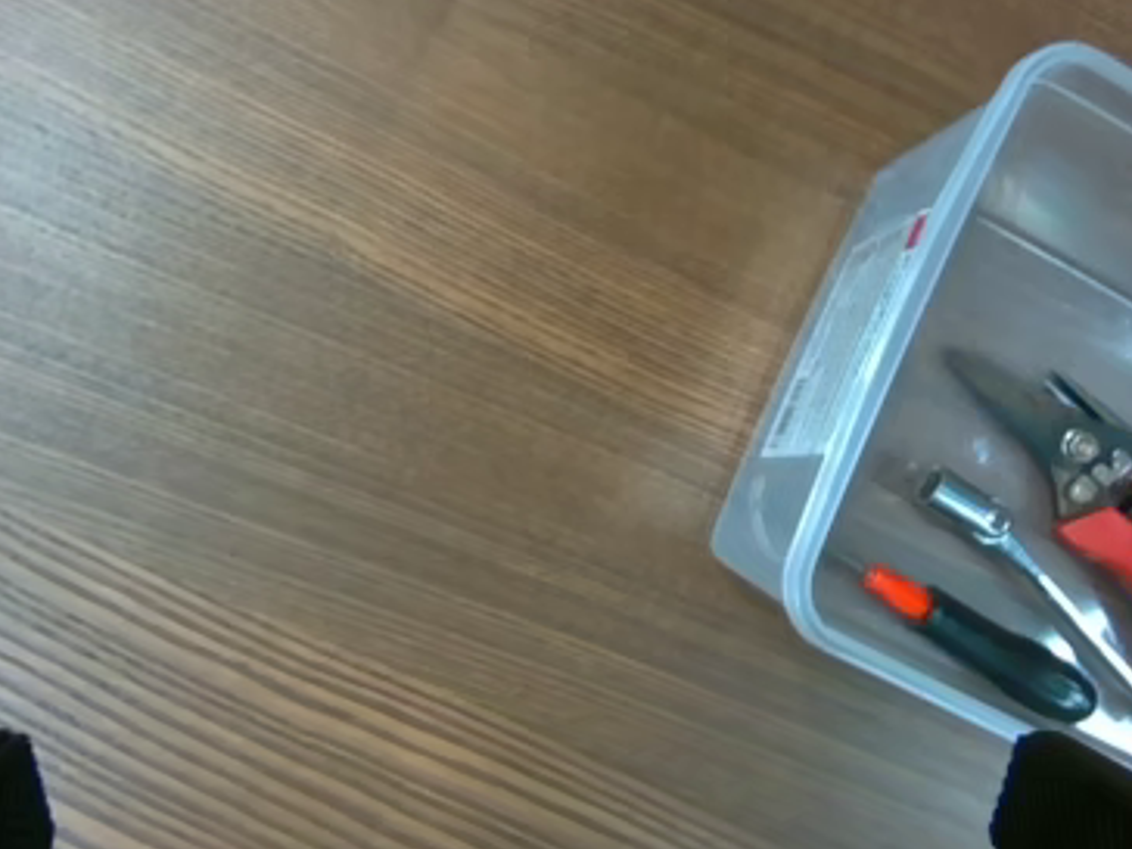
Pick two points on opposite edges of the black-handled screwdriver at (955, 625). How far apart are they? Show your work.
True size ~ 9.8 cm
Endpoints: (866, 569), (1089, 711)
Size in the image = sqrt((1089 - 866)**2 + (711 - 569)**2) = 264 px
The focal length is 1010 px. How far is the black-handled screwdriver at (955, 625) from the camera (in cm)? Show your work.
Depth = focal length * true size / size in the image = 1010 * 9.8 / 264 = 37.5 cm
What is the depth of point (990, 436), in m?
0.38
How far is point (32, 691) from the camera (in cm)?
32.8
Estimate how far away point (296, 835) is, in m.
0.34
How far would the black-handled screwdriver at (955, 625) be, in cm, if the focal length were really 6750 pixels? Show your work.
Depth = focal length * true size / size in the image = 6750 * 9.8 / 264 = 250.6 cm
